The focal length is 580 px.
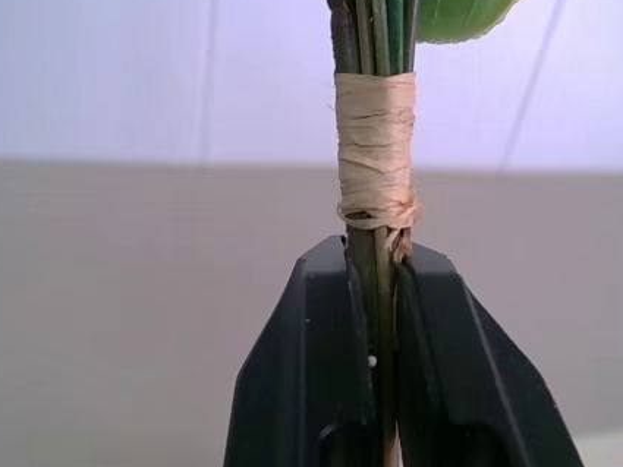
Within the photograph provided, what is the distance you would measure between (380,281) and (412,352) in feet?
0.049

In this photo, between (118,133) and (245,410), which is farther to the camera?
(118,133)

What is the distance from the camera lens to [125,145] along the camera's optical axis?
1.950 ft

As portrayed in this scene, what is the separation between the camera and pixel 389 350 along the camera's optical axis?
0.084 metres

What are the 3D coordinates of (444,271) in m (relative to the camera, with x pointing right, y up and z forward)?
(0.019, -0.005, 0.083)

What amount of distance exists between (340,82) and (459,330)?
41 millimetres

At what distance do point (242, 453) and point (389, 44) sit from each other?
60 mm

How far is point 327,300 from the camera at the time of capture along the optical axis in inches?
3.05

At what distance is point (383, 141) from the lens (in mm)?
85

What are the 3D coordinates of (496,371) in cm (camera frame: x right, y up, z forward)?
(2.1, -1.6, 6.7)

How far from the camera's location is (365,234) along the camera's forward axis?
0.283ft

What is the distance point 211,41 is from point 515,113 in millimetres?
387

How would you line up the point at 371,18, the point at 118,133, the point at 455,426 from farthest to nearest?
the point at 118,133 → the point at 371,18 → the point at 455,426

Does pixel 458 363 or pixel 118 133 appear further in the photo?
pixel 118 133

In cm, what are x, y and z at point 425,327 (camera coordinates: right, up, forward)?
(1.4, -1.2, 7.2)

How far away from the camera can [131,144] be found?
0.595 m

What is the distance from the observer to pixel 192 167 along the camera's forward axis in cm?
62.9

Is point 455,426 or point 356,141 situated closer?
point 455,426

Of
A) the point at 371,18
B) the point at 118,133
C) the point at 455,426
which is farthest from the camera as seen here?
the point at 118,133

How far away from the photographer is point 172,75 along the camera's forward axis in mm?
570

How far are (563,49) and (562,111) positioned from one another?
8.6cm

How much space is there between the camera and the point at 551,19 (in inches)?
25.84
